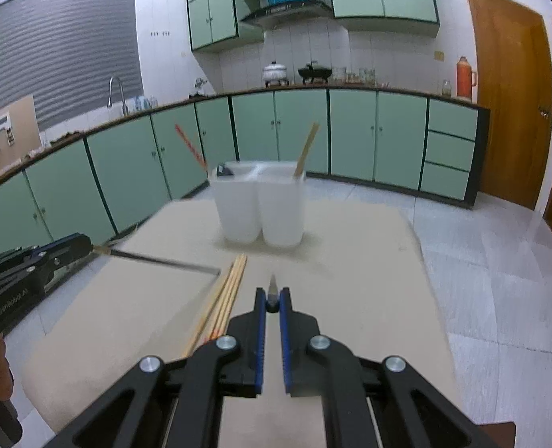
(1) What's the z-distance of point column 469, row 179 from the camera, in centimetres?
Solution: I'd say 133.8 centimetres.
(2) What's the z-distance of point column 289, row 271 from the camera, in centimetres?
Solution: I'd say 36.1 centimetres.
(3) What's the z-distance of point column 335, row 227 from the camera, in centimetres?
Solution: I'd say 45.1 centimetres.
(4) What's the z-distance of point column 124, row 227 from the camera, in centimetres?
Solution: I'd say 147.1 centimetres.
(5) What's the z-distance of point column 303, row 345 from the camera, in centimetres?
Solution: I'd say 7.8 centimetres.
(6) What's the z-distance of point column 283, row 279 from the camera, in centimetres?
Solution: I'd say 34.8 centimetres.
